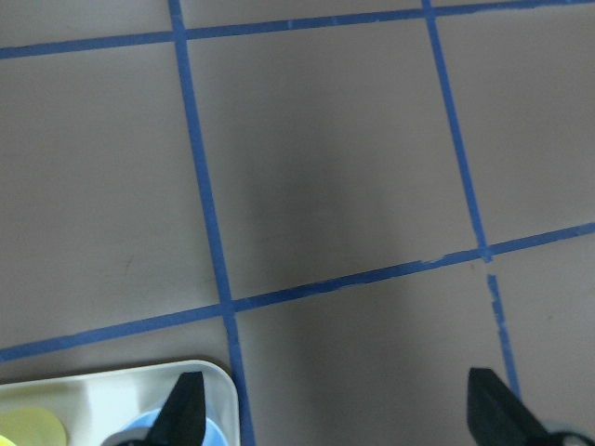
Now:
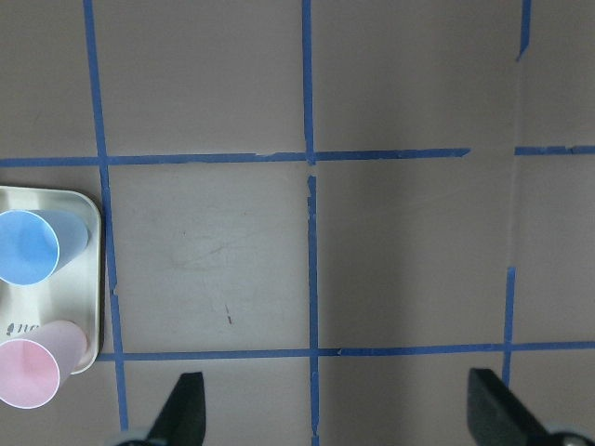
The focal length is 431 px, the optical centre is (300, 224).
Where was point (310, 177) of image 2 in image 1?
[488, 276]
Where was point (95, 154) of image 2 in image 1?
[215, 301]
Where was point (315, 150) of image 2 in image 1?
[488, 243]
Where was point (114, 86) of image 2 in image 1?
[234, 207]
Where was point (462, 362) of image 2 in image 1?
out of view
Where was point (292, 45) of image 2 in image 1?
[436, 128]
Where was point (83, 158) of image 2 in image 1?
[199, 310]
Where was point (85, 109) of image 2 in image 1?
[197, 242]
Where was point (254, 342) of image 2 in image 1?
out of view
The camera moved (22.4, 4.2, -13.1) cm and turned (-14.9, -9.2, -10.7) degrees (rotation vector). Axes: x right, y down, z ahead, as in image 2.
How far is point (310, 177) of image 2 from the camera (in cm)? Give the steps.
Match in image 1: (488, 276)
Lens distortion: small
With the camera's turn undone = (488, 276) rotated by (14.9, 9.2, 10.7) degrees = (572, 207)
Shift in x = 572 - 310 = 262 px
Pixels from centre = 572 - 300 = 272 px
Depth = (focal length · move right - pixels from centre · move ahead) / shift = (431 · 22.4 - 272 · (-13.1)) / 262 = (9654.4 - (-3563.2)) / 262 = 13217.6 / 262 = 50.4 cm
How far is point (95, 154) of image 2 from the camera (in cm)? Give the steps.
Match in image 1: (215, 301)
Lens distortion: small
With the camera's turn undone = (215, 301) rotated by (14.9, 9.2, 10.7) degrees = (284, 178)
Shift in x = 284 - 95 = 189 px
Pixels from centre = 284 - 300 = -16 px
Depth = (focal length · move right - pixels from centre · move ahead) / shift = (431 · 22.4 - (-16) · (-13.1)) / 189 = (9654.4 - 209.6) / 189 = 9444.8 / 189 = 50.0 cm
